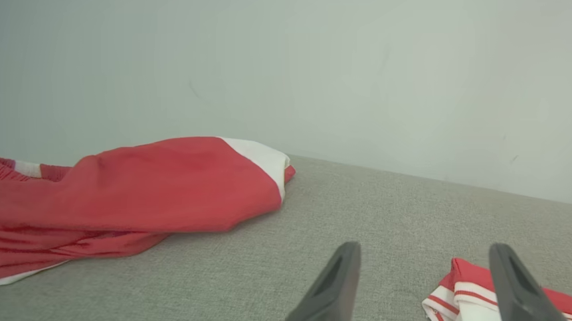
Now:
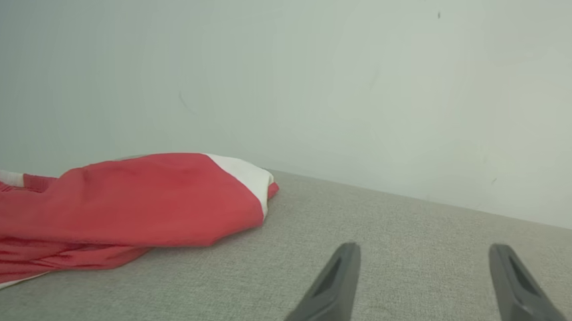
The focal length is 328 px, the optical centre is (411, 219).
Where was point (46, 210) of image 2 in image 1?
[62, 198]
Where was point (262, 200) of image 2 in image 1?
[279, 184]
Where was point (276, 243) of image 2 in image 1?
[295, 227]
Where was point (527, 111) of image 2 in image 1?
[550, 84]
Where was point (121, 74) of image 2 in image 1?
[133, 62]
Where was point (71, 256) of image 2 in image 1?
[89, 244]
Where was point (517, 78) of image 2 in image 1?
[539, 49]
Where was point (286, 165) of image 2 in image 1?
[301, 150]
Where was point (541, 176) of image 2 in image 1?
[564, 153]
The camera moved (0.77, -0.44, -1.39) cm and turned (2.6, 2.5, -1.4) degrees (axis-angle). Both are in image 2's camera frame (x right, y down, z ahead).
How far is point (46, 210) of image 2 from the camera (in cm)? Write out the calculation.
Match in image 1: (62, 198)
Lens distortion: too large to triangulate
Estimated depth ~ 22.5 cm
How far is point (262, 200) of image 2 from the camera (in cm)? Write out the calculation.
Match in image 1: (279, 184)
Lens distortion: small
Corrected for the turn = (279, 184) rotated by (-2.6, -2.5, 1.4) degrees = (263, 195)
Parallax in y = 195 - 200 = -5 px, too small to triangulate
Estimated depth ~ 30.3 cm
